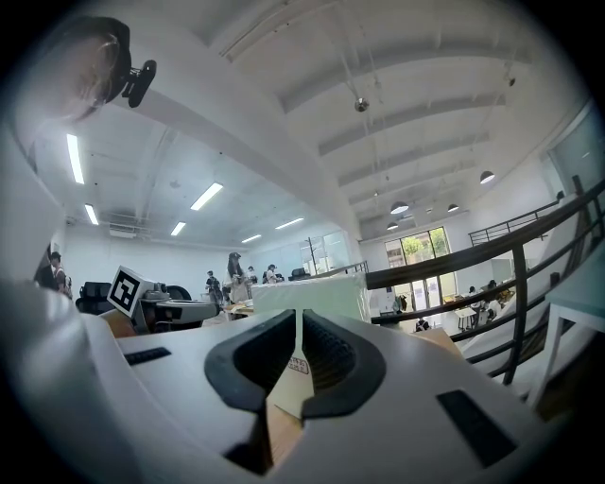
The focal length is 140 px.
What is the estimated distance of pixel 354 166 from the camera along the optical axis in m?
3.926

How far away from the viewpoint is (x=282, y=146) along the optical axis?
5.505 feet

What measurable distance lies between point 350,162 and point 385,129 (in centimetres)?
135.9

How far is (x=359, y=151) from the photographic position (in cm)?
331.6

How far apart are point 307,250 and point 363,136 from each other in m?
4.419

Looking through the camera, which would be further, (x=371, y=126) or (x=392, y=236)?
(x=392, y=236)

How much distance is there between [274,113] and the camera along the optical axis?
1769mm

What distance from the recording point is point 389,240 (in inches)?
242.27

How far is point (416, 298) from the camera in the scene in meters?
6.159

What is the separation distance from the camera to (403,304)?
251.58 inches

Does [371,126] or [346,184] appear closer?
[371,126]

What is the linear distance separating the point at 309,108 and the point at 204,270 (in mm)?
6627

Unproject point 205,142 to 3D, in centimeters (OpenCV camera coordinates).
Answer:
(-78.6, -80.2, 90.9)

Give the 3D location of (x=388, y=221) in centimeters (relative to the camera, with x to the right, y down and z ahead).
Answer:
(422.5, -85.8, 625.7)

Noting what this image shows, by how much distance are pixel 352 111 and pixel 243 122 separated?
2428mm

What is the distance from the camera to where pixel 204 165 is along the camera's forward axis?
2.725 m

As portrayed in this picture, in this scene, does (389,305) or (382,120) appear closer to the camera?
(382,120)

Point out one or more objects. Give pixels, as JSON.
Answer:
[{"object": "box", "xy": [312, 295]}]
